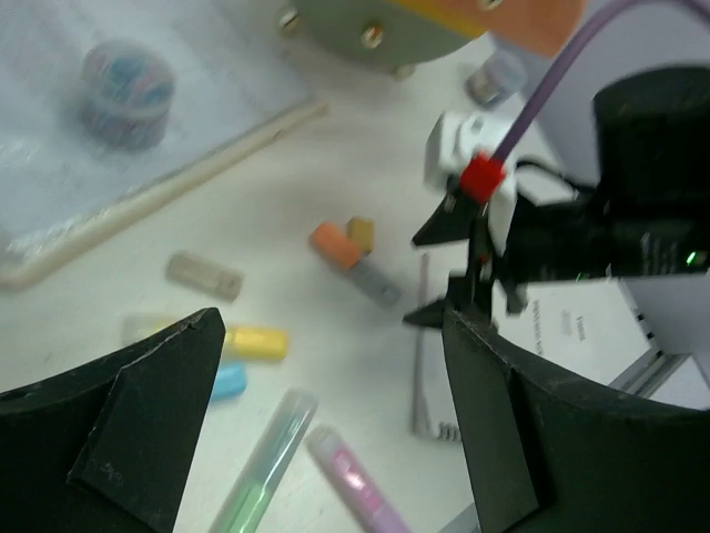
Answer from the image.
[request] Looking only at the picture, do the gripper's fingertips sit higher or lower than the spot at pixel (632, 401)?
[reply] In the picture, the gripper's fingertips appear higher than the spot at pixel (632, 401).
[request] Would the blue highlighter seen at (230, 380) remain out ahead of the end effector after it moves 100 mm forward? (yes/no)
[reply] No.
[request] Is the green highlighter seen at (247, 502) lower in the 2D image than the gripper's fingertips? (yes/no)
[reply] Yes.
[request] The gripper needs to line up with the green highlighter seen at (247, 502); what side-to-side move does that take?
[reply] Roughly 60 mm to the left for the green highlighter seen at (247, 502).
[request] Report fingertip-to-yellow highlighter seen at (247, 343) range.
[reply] That's about 190 mm.
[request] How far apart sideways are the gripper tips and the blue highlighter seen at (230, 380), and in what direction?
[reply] 77 mm to the left, roughly.
